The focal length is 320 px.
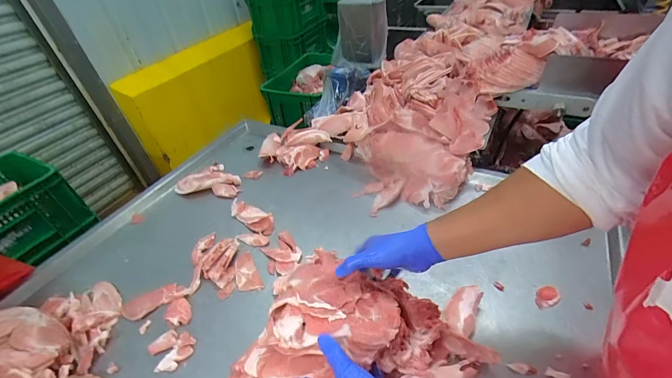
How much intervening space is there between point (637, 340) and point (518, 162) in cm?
129.1

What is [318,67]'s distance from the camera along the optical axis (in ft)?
5.458

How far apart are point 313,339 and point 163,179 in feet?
2.374

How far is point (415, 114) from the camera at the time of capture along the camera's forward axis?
0.873m

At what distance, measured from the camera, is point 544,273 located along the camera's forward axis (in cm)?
61.9

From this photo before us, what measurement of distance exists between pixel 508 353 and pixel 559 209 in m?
0.281

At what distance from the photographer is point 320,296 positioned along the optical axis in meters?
0.486

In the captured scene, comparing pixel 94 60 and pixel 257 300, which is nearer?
pixel 257 300

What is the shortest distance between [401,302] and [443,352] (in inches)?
4.24

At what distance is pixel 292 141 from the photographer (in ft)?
3.359

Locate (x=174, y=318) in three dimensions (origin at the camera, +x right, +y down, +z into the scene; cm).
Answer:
(-31.2, 25.0, 61.8)

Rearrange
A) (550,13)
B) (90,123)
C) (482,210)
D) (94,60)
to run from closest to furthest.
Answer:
1. (482,210)
2. (94,60)
3. (90,123)
4. (550,13)

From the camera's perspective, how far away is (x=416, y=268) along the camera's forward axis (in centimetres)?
48.9

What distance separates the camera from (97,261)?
0.784m

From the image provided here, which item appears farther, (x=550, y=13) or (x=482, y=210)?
(x=550, y=13)

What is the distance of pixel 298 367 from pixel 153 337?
1.065 feet

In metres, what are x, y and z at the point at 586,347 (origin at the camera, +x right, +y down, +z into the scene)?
(0.406, 0.257, 0.519)

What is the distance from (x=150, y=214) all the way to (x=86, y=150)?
1320 mm

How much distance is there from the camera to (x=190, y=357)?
574mm

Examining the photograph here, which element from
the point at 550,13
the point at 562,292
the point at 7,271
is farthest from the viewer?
the point at 550,13

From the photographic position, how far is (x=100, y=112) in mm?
1773

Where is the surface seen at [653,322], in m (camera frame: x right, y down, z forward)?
(0.225, 0.095, 0.227)

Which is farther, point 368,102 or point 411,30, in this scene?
point 411,30
